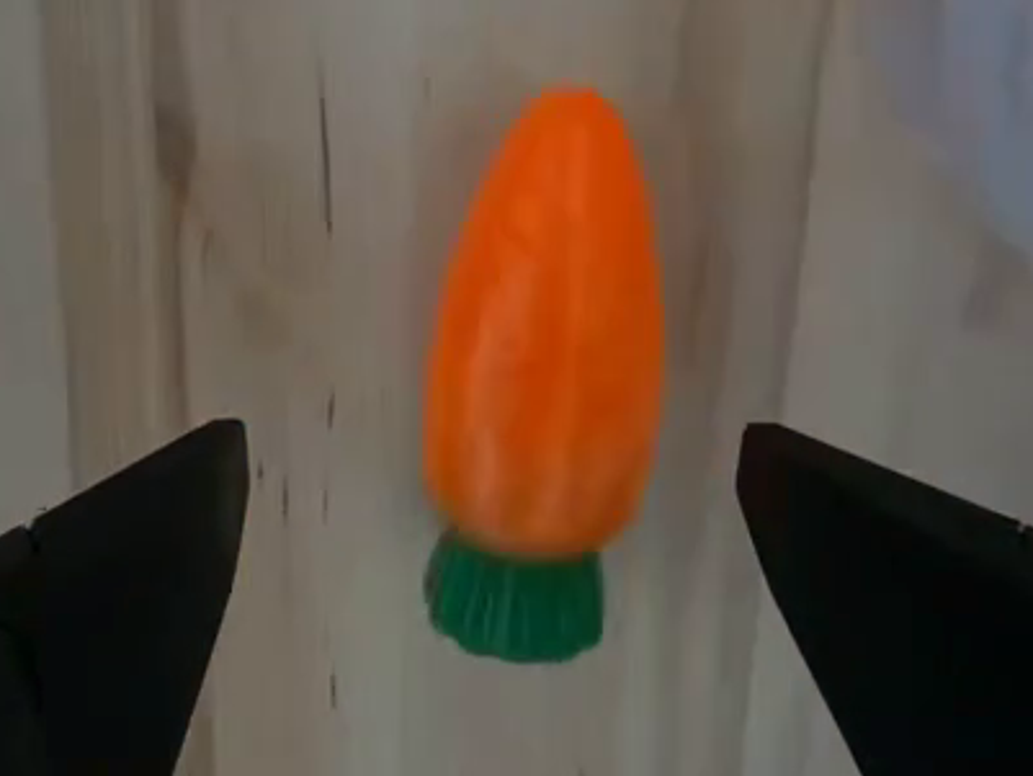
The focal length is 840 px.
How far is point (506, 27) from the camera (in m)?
0.13
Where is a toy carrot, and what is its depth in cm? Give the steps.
Location: (544, 369)
Endpoints: (521, 661), (569, 90)
Apparent size = √((569 − 521)² + (661 − 90)²) = 573 px
Actual size ≈ 8.9 cm
Depth = focal length × actual size / apparent size = 840 × 8.9 / 573 = 13.0 cm
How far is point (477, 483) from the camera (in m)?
0.13
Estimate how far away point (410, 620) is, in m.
0.16
